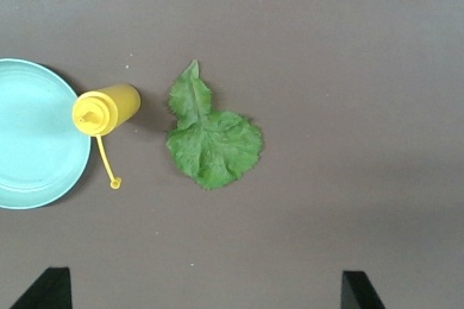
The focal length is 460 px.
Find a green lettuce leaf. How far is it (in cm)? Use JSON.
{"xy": [215, 146], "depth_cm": 61.7}
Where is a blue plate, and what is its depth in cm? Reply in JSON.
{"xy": [12, 146], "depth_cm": 61.2}
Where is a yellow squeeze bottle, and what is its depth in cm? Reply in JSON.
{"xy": [101, 111], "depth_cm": 46.4}
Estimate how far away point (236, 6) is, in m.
0.601
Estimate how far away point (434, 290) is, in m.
0.669
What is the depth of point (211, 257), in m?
0.651
